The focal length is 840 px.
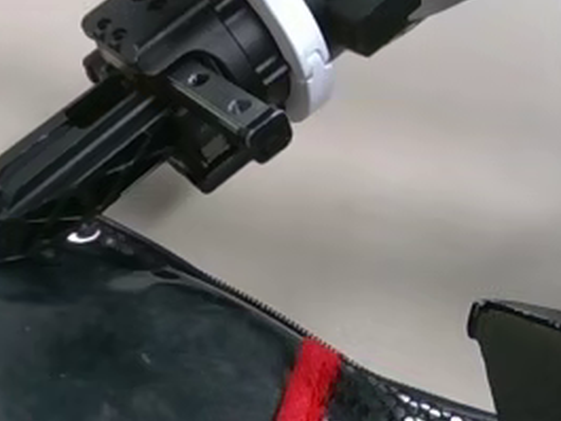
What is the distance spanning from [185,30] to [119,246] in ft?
0.24

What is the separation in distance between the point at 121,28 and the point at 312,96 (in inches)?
2.27

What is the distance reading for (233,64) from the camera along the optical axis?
236 mm

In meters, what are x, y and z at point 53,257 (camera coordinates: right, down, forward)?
(-0.071, 0.015, 0.255)

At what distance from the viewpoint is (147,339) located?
0.799ft

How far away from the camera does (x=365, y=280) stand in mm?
300

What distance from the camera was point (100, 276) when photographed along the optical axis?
257mm

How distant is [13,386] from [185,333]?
5.5 centimetres

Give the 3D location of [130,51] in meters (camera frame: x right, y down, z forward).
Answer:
(-0.042, -0.044, 0.230)

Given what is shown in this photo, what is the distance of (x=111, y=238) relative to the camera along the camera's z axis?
0.26 m

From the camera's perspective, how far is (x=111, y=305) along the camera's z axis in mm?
249

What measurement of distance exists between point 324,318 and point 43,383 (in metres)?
0.10

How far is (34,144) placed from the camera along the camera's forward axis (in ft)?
0.82

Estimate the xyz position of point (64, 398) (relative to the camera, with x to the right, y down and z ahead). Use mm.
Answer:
(-59, 51, 220)

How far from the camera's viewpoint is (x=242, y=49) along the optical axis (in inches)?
9.33

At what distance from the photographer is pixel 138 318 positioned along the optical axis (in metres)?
0.25
